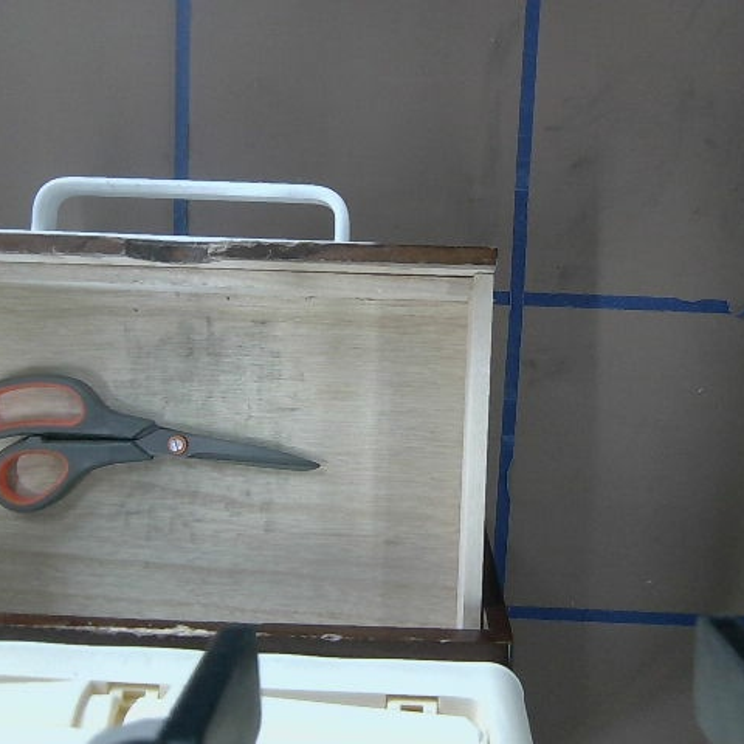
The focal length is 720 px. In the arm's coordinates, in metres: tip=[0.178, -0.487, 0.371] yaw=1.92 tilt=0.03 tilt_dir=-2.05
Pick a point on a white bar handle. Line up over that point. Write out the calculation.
White bar handle: pixel (59, 189)
Where the gripper would land: (451, 443)
Offset right in the picture ≈ -0.205 m
Offset up in the picture ≈ 0.142 m
Picture right, in the arm's axes = (cos(yaw), sin(yaw)) = (cos(1.92), sin(1.92)) = (-0.342, 0.940)
Picture up, in the arm's axes = (-sin(yaw), cos(yaw)) = (-0.940, -0.342)
Move = offset right × picture right + offset up × picture up = -0.205 × (-0.342, 0.940) + 0.142 × (-0.940, -0.342) = (-0.063, -0.241) m
Goal = tip + move = (0.178, -0.487) + (-0.063, -0.241) = (0.115, -0.728) m
Distance to move = √((-0.063)² + (-0.241)²) = 0.249 m
Lined up to begin with (within 0.02 m)? 0.249 ≥ 0.02, so no
